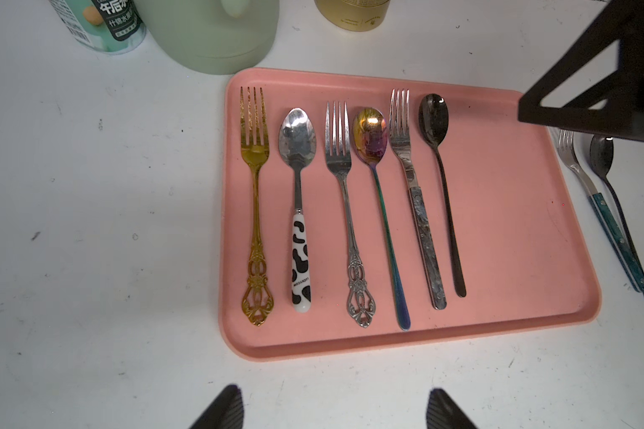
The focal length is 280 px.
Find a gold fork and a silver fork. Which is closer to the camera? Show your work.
Gold fork: at (256, 302), depth ≈ 23.7 cm
Silver fork: at (338, 143), depth ≈ 29.8 cm
Comparison: 23.7 < 29.8
Answer: gold fork
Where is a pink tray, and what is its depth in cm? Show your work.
Location: (531, 280)
Endpoints: (409, 81), (409, 343)
Size in pixels = 343 - 81 = 262 px
True size ≈ 27.7 cm
Distance from the camera = focal length · true size / size in pixels = 280 · 27.7 / 262 = 29.6 cm
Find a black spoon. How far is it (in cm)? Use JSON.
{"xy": [601, 150], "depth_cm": 36.1}
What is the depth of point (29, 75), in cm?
25.9
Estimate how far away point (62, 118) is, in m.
0.254
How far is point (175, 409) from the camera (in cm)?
20.9
